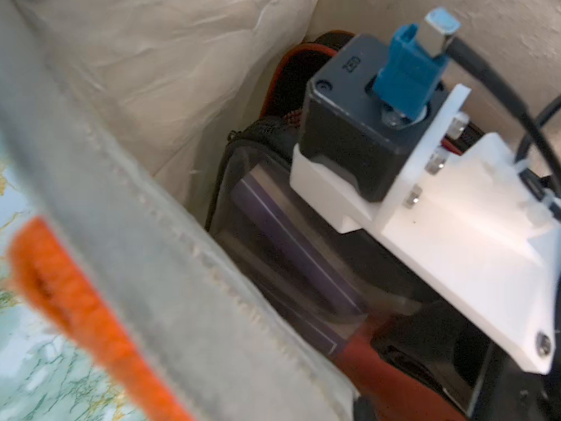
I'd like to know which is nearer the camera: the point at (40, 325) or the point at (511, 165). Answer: The point at (511, 165) is closer.
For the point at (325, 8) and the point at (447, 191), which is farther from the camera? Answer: The point at (325, 8) is further away.
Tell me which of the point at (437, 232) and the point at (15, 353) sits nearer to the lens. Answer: The point at (437, 232) is closer to the camera.
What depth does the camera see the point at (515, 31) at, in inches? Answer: It's 6.2 in away.
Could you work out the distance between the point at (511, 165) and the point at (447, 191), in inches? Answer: Somewhere around 0.8 in.
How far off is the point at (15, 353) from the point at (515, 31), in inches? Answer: That's roughly 15.1 in.
